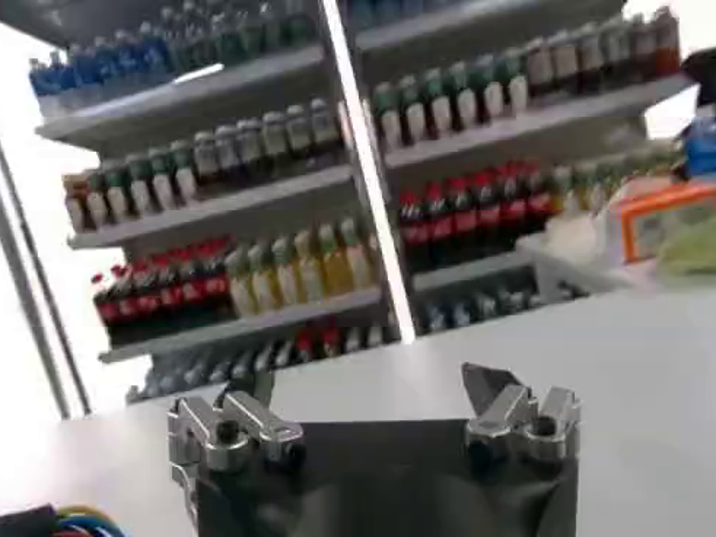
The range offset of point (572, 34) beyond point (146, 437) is 2.6 feet.
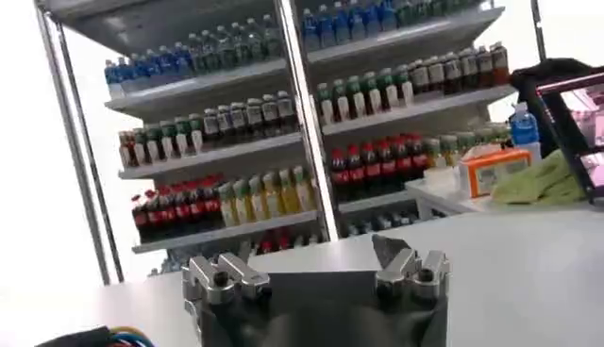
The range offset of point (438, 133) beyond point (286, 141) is 0.8 feet.
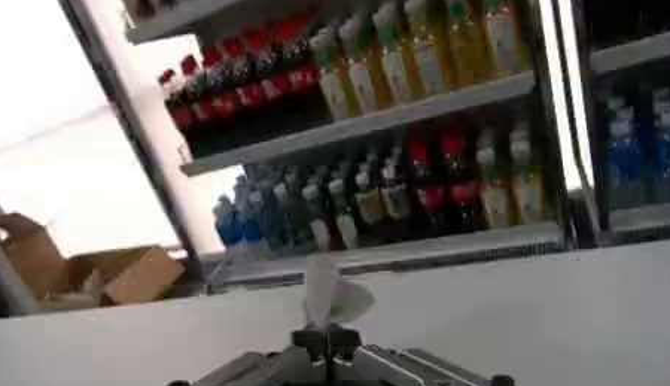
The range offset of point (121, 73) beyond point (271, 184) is 2.3 feet.
